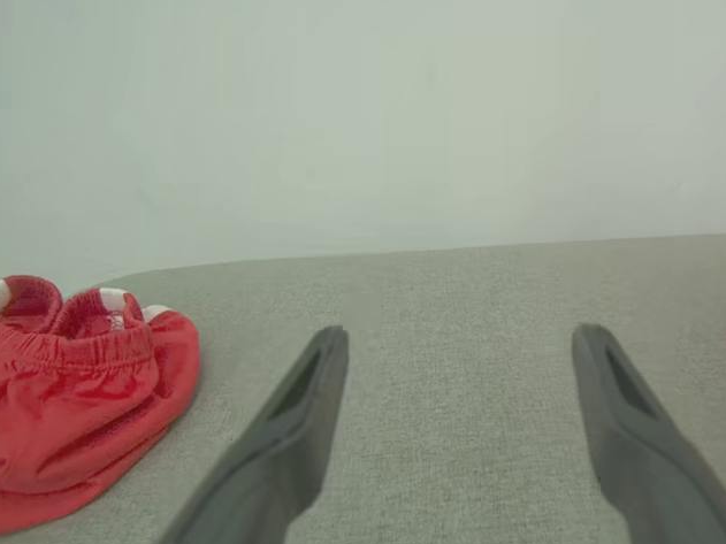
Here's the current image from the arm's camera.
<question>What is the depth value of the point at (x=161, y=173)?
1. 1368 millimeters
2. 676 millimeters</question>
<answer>2</answer>
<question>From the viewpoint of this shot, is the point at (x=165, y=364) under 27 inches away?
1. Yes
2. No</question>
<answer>1</answer>
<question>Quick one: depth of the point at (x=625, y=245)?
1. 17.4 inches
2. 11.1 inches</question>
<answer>1</answer>
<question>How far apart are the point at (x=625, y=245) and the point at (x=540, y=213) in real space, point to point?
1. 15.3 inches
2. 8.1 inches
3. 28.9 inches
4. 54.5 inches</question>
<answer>2</answer>
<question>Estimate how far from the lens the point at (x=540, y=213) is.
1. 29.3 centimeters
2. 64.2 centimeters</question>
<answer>2</answer>
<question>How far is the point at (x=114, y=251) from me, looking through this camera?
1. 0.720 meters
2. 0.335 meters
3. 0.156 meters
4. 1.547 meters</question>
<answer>1</answer>
